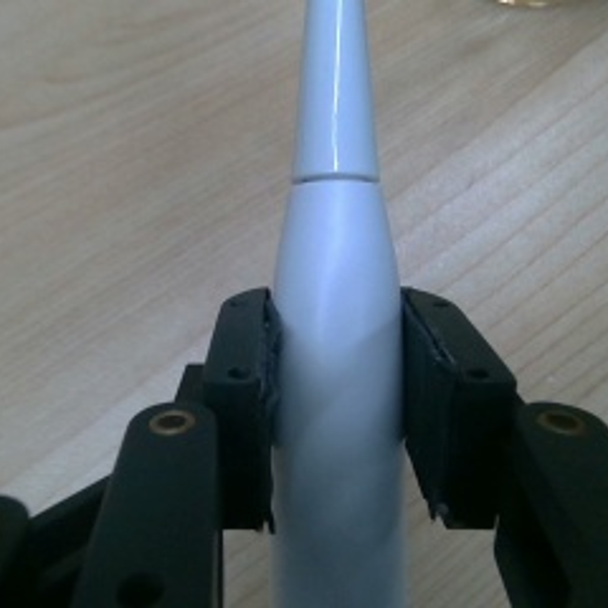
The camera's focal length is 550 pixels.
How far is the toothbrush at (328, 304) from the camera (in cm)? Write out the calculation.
Real size ~ 2.1 cm
Opposite edges: (274, 305), (398, 303)
Size in pixels = sqrt((398 - 274)**2 + (305 - 303)**2) = 124 px
Depth = focal length * real size / size in pixels = 550 * 2.1 / 124 = 9.3 cm
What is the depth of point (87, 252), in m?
0.168
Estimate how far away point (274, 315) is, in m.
0.095
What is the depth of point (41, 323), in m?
0.164
